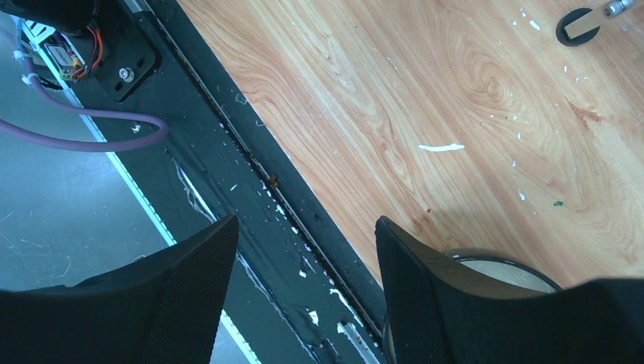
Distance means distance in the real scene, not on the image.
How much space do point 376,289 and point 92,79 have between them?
35.0cm

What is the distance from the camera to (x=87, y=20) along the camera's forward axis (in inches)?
11.97

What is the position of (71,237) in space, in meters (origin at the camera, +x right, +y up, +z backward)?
(-0.284, -0.066, -0.370)

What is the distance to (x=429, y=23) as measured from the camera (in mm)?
249

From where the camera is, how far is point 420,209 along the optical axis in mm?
271

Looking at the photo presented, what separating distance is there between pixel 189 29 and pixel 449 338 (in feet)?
1.083

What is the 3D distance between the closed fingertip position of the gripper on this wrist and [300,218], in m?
0.156

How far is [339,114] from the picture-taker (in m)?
0.277

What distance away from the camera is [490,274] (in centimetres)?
20.4

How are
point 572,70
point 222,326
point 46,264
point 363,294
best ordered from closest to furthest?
point 572,70, point 363,294, point 222,326, point 46,264

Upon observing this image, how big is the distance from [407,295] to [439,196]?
7.37 inches

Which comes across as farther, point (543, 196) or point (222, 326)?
point (222, 326)

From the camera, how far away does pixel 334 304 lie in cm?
30.4

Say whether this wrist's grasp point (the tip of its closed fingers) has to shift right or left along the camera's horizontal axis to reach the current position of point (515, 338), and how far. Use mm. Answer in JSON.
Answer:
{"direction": "right", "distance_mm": 35}

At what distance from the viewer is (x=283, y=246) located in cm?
30.8

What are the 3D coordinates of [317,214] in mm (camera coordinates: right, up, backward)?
(-1, -32, -299)

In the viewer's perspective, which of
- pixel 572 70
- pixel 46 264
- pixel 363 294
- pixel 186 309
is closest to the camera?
pixel 186 309

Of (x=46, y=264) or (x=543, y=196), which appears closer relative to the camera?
(x=543, y=196)

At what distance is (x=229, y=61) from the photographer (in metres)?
0.295

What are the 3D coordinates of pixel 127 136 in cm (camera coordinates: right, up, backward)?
(-19.4, 4.4, -33.0)

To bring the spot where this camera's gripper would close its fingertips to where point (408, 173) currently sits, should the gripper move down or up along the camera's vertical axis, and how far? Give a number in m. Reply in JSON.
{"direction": "up", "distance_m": 0.025}

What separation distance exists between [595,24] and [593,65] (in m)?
0.047

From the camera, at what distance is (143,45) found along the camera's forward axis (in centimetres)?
30.5

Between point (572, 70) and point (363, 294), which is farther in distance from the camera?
point (363, 294)

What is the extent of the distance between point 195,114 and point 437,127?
0.219 meters

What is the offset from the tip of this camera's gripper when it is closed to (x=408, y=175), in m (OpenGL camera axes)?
(0.079, 0.023, -0.121)

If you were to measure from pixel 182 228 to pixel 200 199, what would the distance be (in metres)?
0.038
